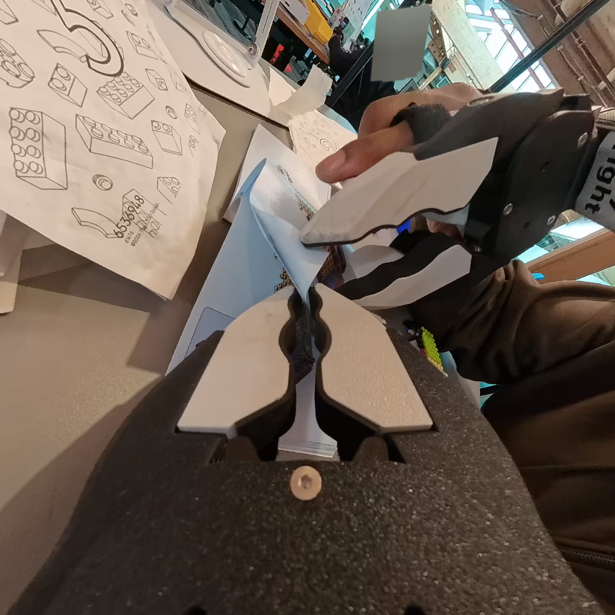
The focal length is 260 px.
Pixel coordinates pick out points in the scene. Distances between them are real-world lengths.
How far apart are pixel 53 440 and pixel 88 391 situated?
1.9 centimetres

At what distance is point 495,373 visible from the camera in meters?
0.376

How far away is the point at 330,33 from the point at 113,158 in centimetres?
265.7

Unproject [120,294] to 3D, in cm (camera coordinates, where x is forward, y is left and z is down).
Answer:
(13.7, 9.9, -0.7)

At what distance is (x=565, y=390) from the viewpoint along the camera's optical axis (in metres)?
0.309

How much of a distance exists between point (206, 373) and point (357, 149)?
122mm

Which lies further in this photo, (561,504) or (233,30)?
(233,30)

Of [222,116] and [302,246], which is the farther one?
[222,116]

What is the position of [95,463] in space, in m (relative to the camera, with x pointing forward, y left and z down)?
(0.103, 0.085, 0.062)

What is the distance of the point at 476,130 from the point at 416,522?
133 millimetres

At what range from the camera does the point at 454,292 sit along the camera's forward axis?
33.2 cm

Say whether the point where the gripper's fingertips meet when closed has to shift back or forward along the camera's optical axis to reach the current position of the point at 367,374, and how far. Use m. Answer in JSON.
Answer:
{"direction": "back", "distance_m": 0.067}

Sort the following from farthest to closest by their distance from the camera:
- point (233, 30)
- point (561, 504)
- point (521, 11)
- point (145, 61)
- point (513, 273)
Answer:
point (521, 11)
point (233, 30)
point (513, 273)
point (561, 504)
point (145, 61)

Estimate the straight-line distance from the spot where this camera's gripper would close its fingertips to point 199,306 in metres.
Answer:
0.065

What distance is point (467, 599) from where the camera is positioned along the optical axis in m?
0.037

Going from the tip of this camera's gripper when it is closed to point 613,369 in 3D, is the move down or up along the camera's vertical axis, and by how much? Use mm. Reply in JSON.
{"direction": "down", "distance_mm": 77}

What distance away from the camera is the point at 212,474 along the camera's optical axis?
51mm

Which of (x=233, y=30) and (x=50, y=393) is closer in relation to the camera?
(x=50, y=393)

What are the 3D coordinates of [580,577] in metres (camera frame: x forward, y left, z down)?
(0.234, -0.247, 0.244)

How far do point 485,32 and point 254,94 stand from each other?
697.6 cm

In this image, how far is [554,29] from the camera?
13.613 feet

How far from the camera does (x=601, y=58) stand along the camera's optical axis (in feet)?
12.969

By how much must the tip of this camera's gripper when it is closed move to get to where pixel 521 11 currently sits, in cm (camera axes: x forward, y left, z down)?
(415.6, -357.4, -491.9)

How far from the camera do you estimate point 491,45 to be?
4604mm

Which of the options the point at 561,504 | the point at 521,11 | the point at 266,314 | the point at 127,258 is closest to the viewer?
the point at 266,314

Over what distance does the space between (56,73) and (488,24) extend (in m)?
7.319

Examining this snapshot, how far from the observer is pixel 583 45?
3.974 meters
